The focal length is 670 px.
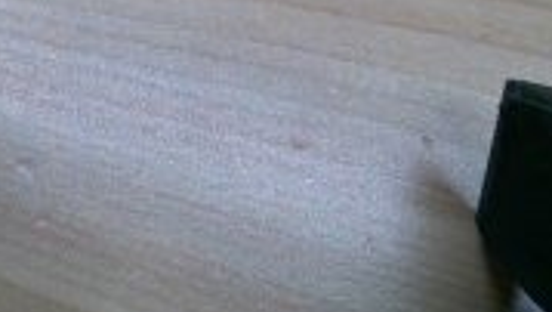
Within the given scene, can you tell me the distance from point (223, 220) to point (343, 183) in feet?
0.064

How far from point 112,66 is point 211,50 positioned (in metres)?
0.017

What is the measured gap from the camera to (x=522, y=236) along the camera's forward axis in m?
0.090

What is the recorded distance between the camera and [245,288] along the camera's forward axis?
0.099 meters

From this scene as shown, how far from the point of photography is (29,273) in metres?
0.093

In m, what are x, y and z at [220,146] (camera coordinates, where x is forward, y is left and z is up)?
(0.105, 0.009, 0.001)

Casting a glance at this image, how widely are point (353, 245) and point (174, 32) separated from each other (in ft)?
0.145

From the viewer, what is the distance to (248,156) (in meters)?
0.106

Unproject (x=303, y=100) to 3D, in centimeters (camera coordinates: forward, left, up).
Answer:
(11.1, -0.4, 0.9)

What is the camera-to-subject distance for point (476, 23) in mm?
123

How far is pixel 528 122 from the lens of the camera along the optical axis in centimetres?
8.7

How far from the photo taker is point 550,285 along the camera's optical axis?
87 mm

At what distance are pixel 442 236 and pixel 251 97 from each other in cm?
3.5

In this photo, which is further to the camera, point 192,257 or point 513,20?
point 513,20

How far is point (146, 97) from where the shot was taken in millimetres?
106

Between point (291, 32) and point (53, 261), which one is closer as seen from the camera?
point (53, 261)

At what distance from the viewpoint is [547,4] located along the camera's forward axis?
127 millimetres

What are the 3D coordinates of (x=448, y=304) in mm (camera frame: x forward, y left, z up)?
(104, -24, -21)

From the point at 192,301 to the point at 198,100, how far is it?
0.103 ft

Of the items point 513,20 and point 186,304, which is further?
point 513,20
